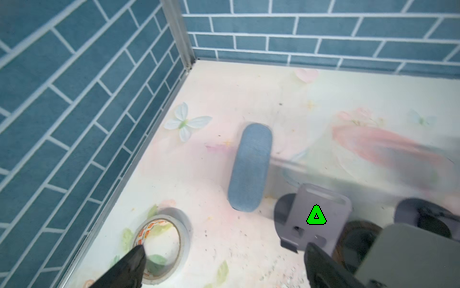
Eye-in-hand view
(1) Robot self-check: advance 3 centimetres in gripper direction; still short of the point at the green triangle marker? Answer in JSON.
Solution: {"answer": true}
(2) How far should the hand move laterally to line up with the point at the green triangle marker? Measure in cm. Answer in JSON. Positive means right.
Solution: {"right_cm": 11.2}
